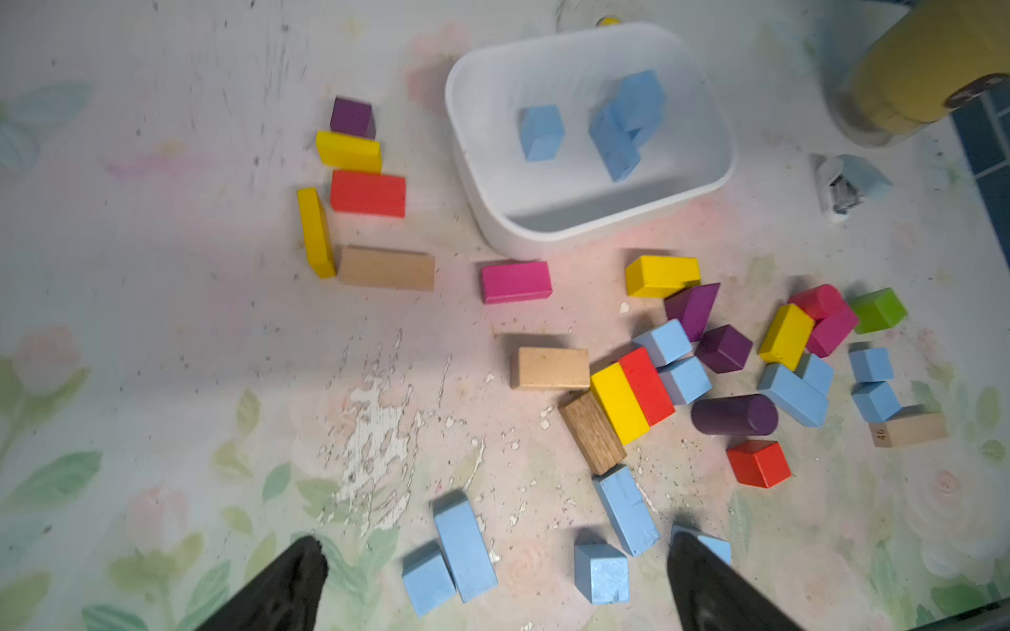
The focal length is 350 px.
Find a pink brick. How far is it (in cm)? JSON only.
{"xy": [517, 281], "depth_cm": 30.2}
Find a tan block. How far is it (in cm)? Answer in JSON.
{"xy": [545, 369], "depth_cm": 27.7}
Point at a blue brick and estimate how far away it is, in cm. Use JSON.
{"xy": [629, 516], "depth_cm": 28.1}
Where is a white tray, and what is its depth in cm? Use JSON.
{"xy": [545, 206], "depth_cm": 33.5}
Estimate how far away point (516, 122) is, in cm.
34.5
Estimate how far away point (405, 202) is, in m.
0.310
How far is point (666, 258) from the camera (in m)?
0.321
